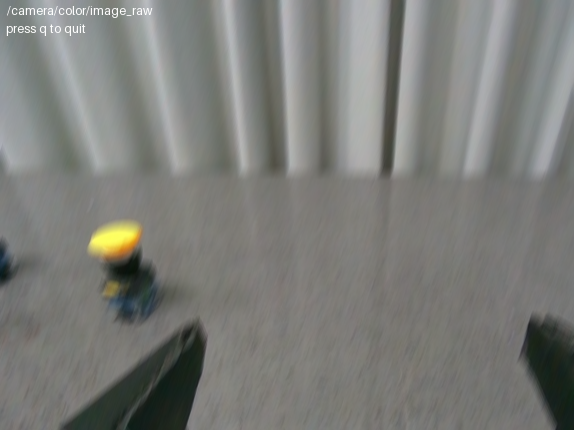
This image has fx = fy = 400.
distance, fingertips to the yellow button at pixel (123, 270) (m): 0.277
